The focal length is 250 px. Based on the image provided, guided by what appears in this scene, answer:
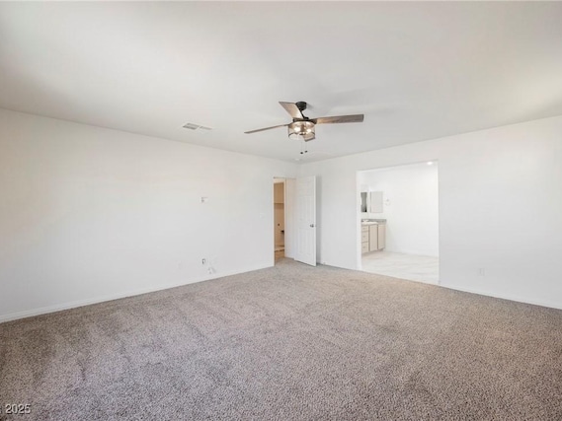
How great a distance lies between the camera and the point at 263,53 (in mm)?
2005

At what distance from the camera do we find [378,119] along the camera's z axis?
11.2 feet

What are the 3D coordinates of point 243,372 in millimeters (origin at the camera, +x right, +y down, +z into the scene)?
(-317, 1388, 2138)

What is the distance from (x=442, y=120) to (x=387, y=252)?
16.5 ft

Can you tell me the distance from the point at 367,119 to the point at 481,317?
117 inches

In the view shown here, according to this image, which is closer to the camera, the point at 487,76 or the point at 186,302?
the point at 487,76

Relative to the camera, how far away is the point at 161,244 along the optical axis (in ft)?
14.7

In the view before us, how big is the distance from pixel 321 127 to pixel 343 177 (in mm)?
2337

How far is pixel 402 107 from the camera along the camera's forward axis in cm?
301

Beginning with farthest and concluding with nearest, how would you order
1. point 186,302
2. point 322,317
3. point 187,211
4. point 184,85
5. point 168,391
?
point 187,211
point 186,302
point 322,317
point 184,85
point 168,391

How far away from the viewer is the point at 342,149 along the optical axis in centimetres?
512

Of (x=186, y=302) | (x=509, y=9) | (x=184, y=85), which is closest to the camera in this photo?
(x=509, y=9)

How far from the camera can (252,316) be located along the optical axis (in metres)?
3.23

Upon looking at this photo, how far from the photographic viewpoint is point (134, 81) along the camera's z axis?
248 cm

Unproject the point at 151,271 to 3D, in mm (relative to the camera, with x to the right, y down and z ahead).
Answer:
(-2214, 1050, 4352)

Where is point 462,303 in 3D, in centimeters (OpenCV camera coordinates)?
(266, 135, 350)

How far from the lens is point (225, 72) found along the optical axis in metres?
2.30

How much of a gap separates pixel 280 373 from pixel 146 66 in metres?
2.90

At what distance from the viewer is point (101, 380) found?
2.11 m

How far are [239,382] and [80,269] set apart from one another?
315 cm

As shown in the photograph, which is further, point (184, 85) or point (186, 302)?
point (186, 302)

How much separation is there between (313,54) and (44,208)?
398 centimetres

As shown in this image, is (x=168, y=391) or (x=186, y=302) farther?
(x=186, y=302)
